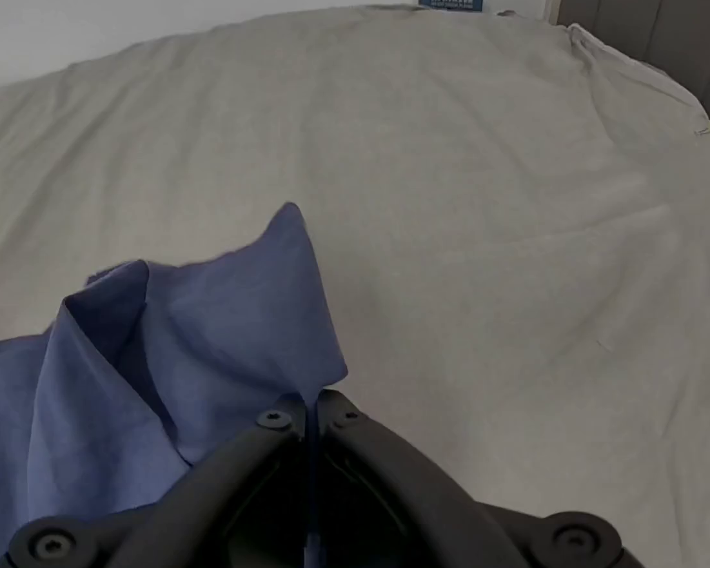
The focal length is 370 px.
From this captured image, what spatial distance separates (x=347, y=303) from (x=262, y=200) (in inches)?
4.26

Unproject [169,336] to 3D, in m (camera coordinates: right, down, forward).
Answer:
(-0.098, 0.030, 0.180)

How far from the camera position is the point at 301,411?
0.100 metres

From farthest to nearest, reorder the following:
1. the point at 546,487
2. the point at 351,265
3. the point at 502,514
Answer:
the point at 351,265 > the point at 546,487 > the point at 502,514

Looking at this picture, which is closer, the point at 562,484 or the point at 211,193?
the point at 562,484

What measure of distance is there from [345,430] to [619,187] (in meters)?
0.338

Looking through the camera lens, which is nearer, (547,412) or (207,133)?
(547,412)

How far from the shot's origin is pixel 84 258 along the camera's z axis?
221 mm

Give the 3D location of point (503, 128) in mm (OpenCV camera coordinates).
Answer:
(152, -150, 328)

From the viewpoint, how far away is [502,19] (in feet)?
2.033

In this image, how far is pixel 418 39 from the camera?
49.8 centimetres

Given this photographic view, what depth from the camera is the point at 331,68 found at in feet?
1.349

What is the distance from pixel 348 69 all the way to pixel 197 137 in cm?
22.0

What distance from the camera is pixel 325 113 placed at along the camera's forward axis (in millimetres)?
337

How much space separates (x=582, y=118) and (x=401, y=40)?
310 millimetres

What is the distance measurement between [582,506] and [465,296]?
14.0cm

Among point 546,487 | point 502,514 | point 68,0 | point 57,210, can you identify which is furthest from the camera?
point 68,0

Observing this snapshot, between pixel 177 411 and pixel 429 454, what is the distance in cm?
12.4

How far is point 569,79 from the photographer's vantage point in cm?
41.7

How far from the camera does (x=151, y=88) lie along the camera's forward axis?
0.402 meters

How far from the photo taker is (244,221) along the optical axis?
24.6 centimetres

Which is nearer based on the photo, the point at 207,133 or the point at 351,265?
the point at 351,265

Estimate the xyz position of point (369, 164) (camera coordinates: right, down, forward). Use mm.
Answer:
(12, -96, 285)
